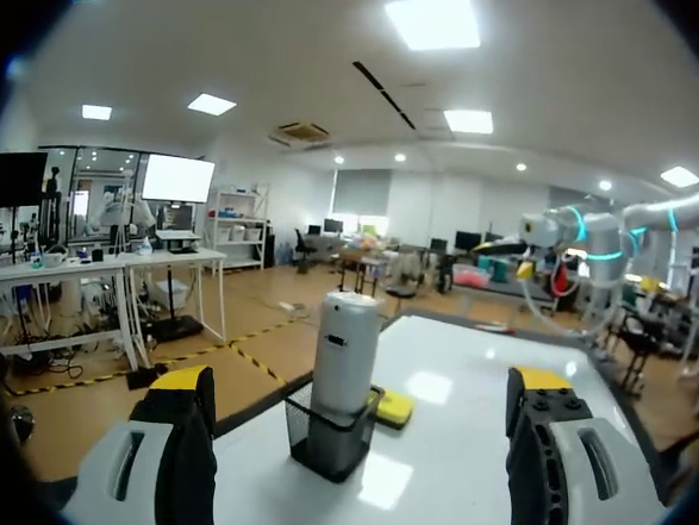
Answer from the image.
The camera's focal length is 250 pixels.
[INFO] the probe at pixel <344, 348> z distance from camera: 0.185 m
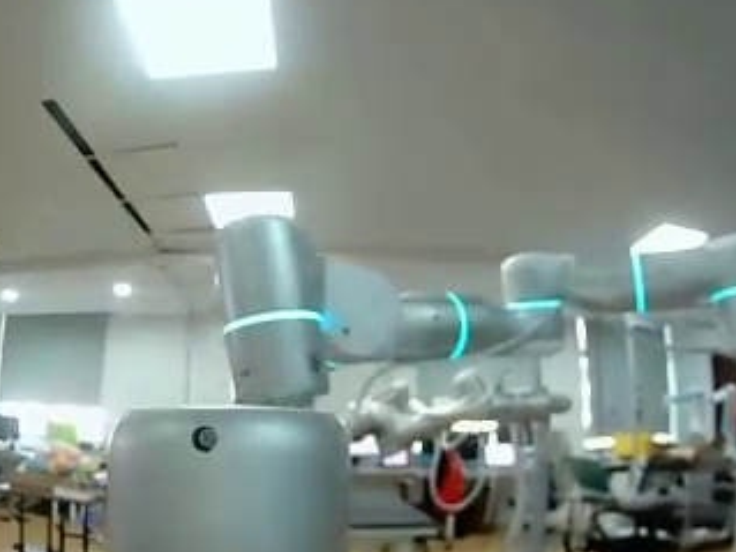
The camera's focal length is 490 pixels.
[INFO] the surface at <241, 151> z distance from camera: 2.760 m
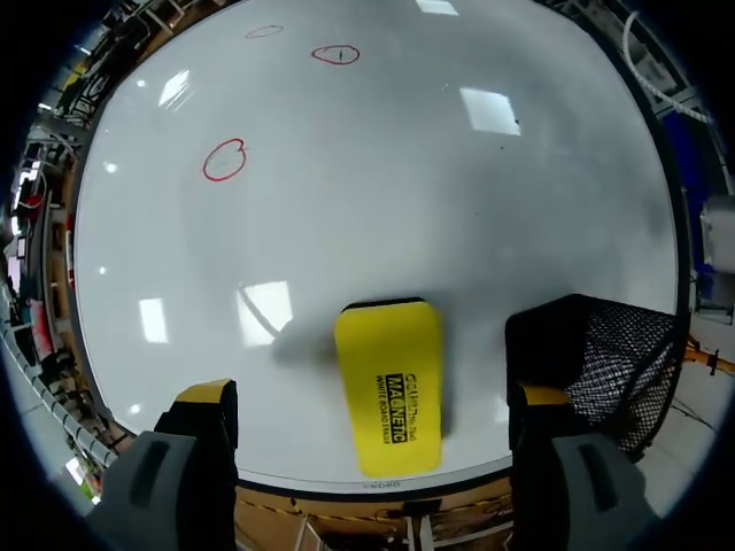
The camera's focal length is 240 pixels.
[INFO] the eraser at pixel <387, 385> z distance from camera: 0.110 m
